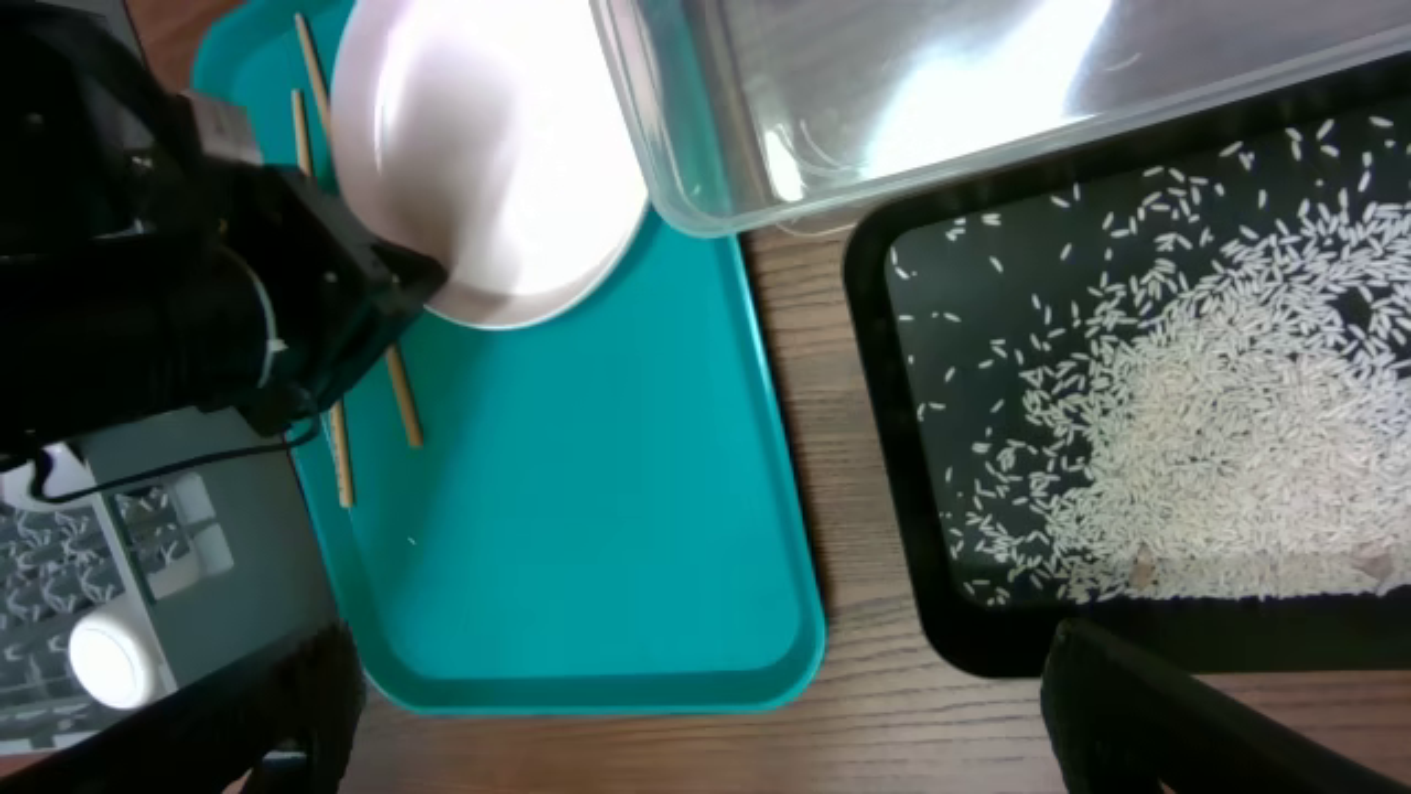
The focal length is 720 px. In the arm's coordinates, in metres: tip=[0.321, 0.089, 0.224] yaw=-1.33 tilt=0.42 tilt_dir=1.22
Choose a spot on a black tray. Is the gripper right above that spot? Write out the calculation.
Black tray: pixel (1330, 631)
Going straight down, the gripper lands at: (885, 377)
Gap right in the picture ≈ 0.163 m
Gap up in the picture ≈ -0.080 m
Picture right, in the arm's axes = (cos(yaw), sin(yaw)) = (cos(-1.33), sin(-1.33)) = (0.238, -0.971)
Picture up, in the arm's axes = (-sin(yaw), cos(yaw)) = (0.971, 0.238)
Move = gap right × picture right + gap up × picture up = 0.163 × (0.238, -0.971) + (-0.080) × (0.971, 0.238) = (-0.039, -0.177) m
Goal = tip + move = (0.321, 0.089) + (-0.039, -0.177) = (0.282, -0.088) m
Distance to move = √((-0.039)² + (-0.177)²) = 0.181 m
Lined up (within 0.02 m)? 0.181 ≥ 0.02, so no
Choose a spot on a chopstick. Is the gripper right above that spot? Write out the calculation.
Chopstick: pixel (404, 411)
Going straight down, the gripper lands at: (885, 377)
Gap right in the picture ≈ -0.263 m
Gap up in the picture ≈ -0.037 m
Picture right, in the arm's axes = (cos(yaw), sin(yaw)) = (cos(-1.33), sin(-1.33)) = (0.238, -0.971)
Picture up, in the arm's axes = (-sin(yaw), cos(yaw)) = (0.971, 0.238)
Move = gap right × picture right + gap up × picture up = -0.263 × (0.238, -0.971) + (-0.037) × (0.971, 0.238) = (-0.099, 0.247) m
Goal = tip + move = (0.321, 0.089) + (-0.099, 0.247) = (0.222, 0.336) m
Distance to move = √((-0.099)² + 0.247²) = 0.266 m
Lined up (within 0.02 m)? 0.266 ≥ 0.02, so no
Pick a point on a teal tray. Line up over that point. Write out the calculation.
Teal tray: pixel (565, 552)
Going straight down, the gripper lands at: (885, 377)
Gap right in the picture ≈ -0.162 m
Gap up in the picture ≈ -0.107 m
Picture right, in the arm's axes = (cos(yaw), sin(yaw)) = (cos(-1.33), sin(-1.33)) = (0.238, -0.971)
Picture up, in the arm's axes = (-sin(yaw), cos(yaw)) = (0.971, 0.238)
Move = gap right × picture right + gap up × picture up = -0.162 × (0.238, -0.971) + (-0.107) × (0.971, 0.238) = (-0.142, 0.132) m
Goal = tip + move = (0.321, 0.089) + (-0.142, 0.132) = (0.179, 0.221) m
Distance to move = √((-0.142)² + 0.132²) = 0.194 m
Lined up before moving (within 0.02 m)? 0.194 ≥ 0.02, so no
